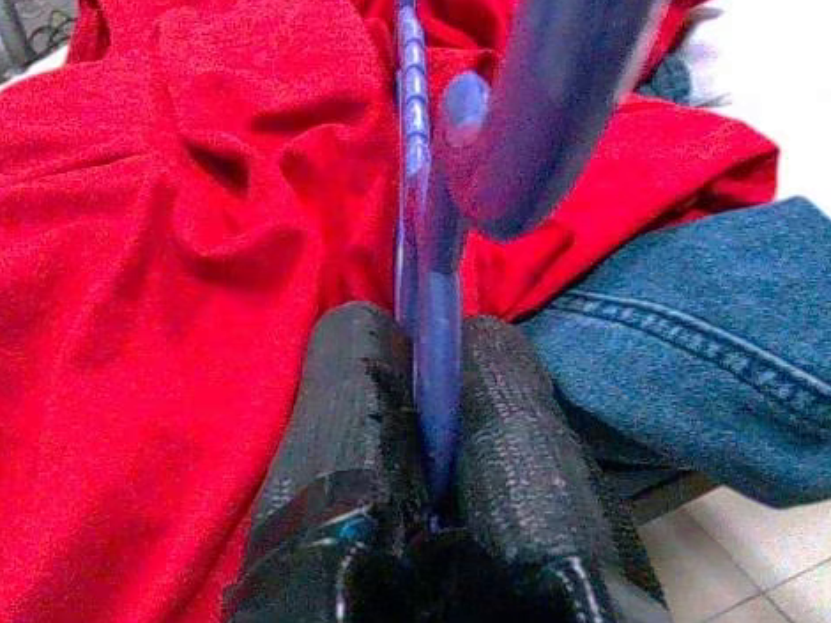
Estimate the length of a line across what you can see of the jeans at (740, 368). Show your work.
True size ~ 7.3 cm
Edges: (700, 221), (778, 506)
Size in the image = sqrt((778 - 700)**2 + (506 - 221)**2) = 295 px
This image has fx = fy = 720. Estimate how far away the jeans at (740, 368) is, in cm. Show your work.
Depth = focal length * true size / size in the image = 720 * 7.3 / 295 = 17.8 cm
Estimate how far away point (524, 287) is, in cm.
19.3
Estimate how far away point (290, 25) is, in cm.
26.2
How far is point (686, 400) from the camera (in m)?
0.167
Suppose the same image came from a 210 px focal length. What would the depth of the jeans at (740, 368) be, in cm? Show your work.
Depth = focal length * true size / size in the image = 210 * 7.3 / 295 = 5.2 cm
